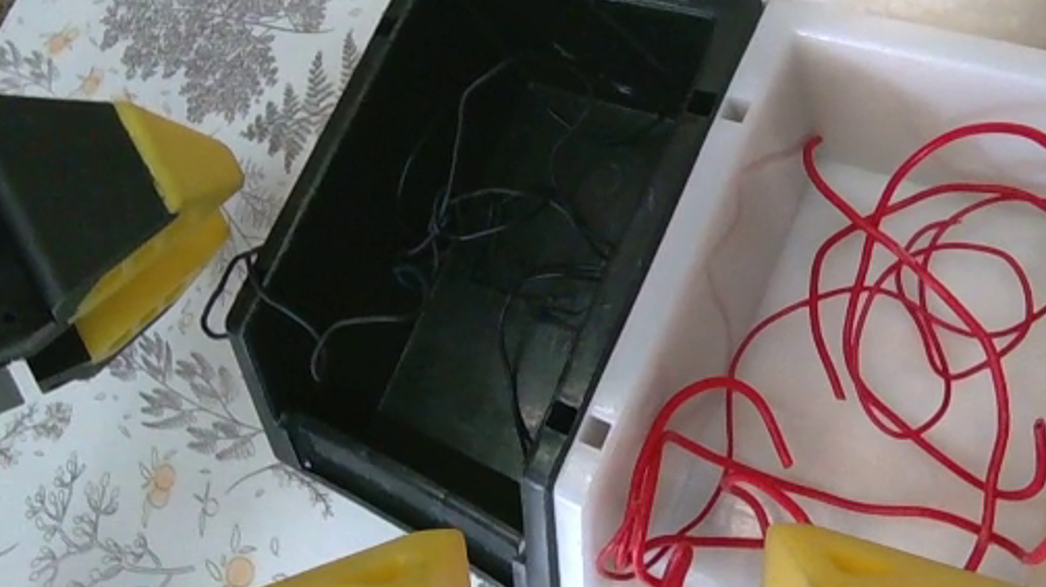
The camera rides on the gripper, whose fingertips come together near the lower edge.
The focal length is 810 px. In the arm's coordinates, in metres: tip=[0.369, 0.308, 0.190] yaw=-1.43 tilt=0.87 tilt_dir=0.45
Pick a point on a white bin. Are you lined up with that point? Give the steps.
White bin: at (849, 94)
Where the gripper would land if it went straight down: (800, 568)
Gap right in the picture ≈ 0.033 m
Gap up in the picture ≈ 0.123 m
Picture right, in the arm's axes = (cos(yaw), sin(yaw)) = (cos(-1.43), sin(-1.43)) = (0.140, -0.990)
Picture up, in the arm's axes = (-sin(yaw), cos(yaw)) = (0.990, 0.140)
Move = gap right × picture right + gap up × picture up = 0.033 × (0.140, -0.990) + 0.123 × (0.990, 0.140) = (0.126, -0.015) m
Target = tip + move = (0.369, 0.308) + (0.126, -0.015) = (0.495, 0.293) m
Distance to move = √(0.126² + (-0.015)²) = 0.127 m
Lined up (within 0.02 m)? 0.127 ≥ 0.02, so no
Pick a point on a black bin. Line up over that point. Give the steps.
Black bin: at (382, 384)
Where the gripper would land if it went straight down: (800, 568)
Gap right in the picture ≈ -0.146 m
Gap up in the picture ≈ 0.066 m
Picture right, in the arm's axes = (cos(yaw), sin(yaw)) = (cos(-1.43), sin(-1.43)) = (0.140, -0.990)
Picture up, in the arm's axes = (-sin(yaw), cos(yaw)) = (0.990, 0.140)
Move = gap right × picture right + gap up × picture up = -0.146 × (0.140, -0.990) + 0.066 × (0.990, 0.140) = (0.045, 0.154) m
Target = tip + move = (0.369, 0.308) + (0.045, 0.154) = (0.414, 0.462) m
Distance to move = √(0.045² + 0.154²) = 0.160 m
Already lined up (within 0.02 m)? 0.160 ≥ 0.02, so no
